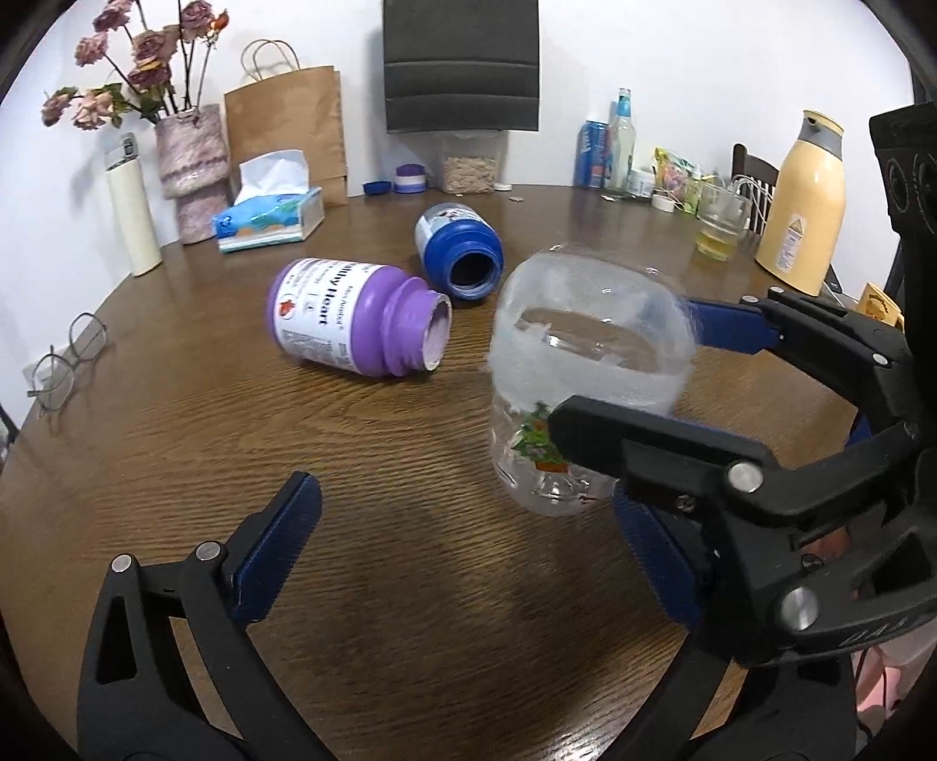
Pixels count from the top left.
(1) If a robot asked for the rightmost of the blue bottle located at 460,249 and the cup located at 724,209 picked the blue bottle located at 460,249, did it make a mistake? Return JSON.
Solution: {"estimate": "yes"}
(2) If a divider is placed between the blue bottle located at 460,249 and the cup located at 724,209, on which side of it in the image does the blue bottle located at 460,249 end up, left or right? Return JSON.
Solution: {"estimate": "left"}
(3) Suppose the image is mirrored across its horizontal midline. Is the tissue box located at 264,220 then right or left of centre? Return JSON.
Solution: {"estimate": "left"}
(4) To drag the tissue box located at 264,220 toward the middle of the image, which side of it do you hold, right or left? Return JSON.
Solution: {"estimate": "right"}
